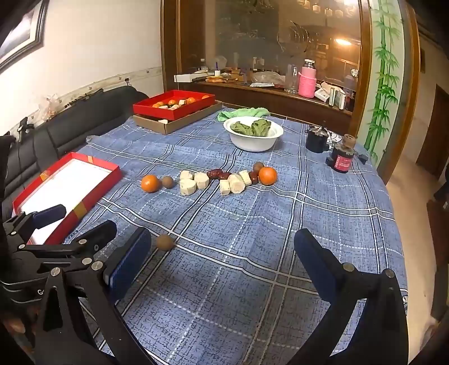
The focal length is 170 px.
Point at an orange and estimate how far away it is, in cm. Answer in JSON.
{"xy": [267, 174], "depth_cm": 29.9}
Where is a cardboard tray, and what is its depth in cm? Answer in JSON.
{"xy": [142, 121], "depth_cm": 52.9}
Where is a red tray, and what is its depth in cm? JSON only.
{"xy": [144, 107], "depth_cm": 52.7}
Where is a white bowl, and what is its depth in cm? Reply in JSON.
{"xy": [250, 143], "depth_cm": 38.0}
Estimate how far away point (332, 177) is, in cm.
32.8
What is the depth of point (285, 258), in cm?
19.6
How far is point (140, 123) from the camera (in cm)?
54.9
